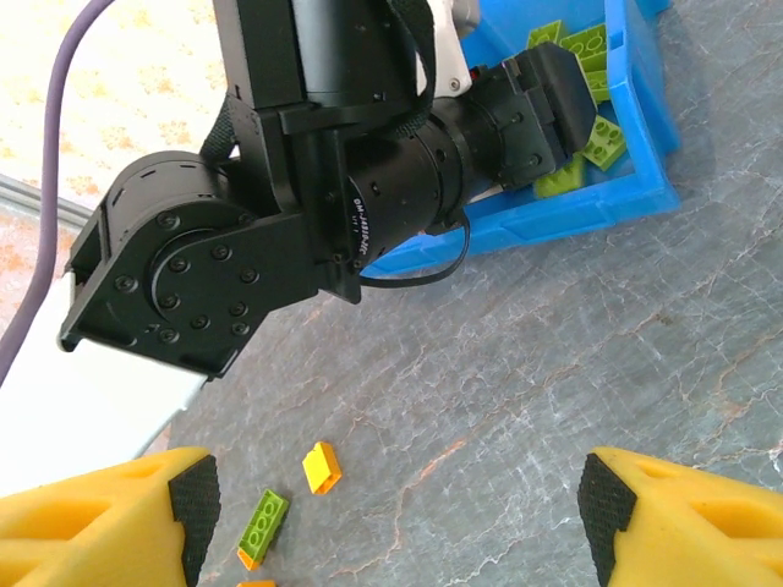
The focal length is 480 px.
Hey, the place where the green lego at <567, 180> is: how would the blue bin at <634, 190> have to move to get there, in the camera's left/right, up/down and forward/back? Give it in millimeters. left: 17 millimeters, up: 22 millimeters, forward: 70 millimeters
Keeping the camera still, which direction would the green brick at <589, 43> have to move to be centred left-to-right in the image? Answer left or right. left
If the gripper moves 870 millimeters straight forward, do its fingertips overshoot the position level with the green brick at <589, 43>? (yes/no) yes
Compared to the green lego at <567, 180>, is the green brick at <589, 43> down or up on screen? up
